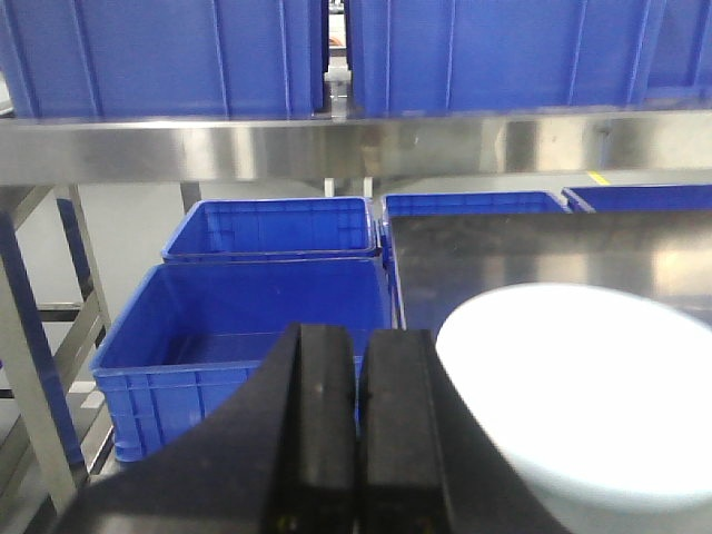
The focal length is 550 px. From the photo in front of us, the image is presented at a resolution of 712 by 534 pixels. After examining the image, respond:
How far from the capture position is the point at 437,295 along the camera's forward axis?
1.454 feet

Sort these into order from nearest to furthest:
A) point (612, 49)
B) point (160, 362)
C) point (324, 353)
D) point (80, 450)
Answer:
point (324, 353)
point (612, 49)
point (80, 450)
point (160, 362)

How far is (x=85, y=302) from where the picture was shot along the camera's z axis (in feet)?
4.392

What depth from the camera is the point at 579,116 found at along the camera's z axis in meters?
0.541

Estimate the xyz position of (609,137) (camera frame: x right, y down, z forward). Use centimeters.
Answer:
(26.0, -10.2, 54.9)

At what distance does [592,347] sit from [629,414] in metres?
0.071

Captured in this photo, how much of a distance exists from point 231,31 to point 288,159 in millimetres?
132

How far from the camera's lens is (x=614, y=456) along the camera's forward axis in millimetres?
258

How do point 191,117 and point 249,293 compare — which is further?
point 249,293

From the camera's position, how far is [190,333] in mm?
1090

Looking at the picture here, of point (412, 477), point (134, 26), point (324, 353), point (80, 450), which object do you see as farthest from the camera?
point (80, 450)

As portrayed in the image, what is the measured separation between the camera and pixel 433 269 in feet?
1.573

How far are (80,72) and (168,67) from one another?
0.280 ft

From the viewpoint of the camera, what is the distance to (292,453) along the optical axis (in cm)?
8.1

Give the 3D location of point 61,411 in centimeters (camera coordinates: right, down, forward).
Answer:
(-36.1, 21.7, 70.9)

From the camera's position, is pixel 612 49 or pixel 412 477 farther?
pixel 612 49

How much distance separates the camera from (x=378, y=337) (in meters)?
0.109

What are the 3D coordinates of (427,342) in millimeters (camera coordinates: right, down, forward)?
(16, 20, 108)

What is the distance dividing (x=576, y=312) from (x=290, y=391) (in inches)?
13.63

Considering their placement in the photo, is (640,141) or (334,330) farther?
(640,141)

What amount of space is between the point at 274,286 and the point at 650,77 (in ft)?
2.285

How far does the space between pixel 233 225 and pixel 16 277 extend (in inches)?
31.63

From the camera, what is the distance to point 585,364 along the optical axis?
319mm
